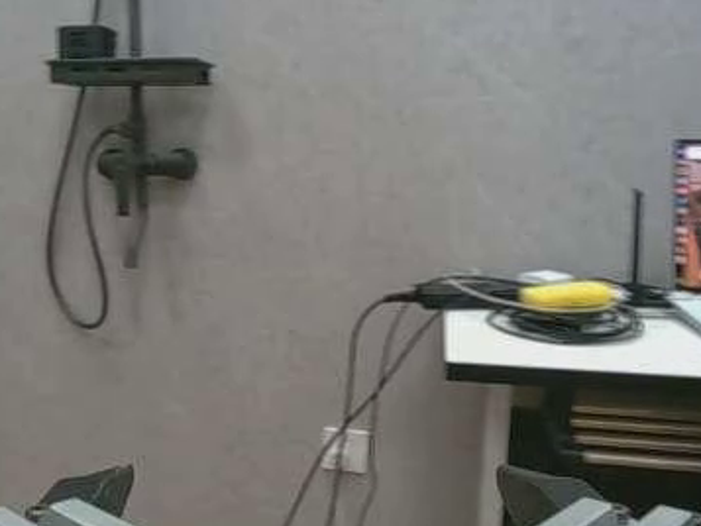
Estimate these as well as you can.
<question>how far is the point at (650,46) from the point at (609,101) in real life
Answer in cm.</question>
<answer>10.5cm</answer>
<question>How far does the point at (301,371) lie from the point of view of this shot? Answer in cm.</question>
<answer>149.3cm</answer>
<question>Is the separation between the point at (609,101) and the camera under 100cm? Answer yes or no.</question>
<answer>No</answer>
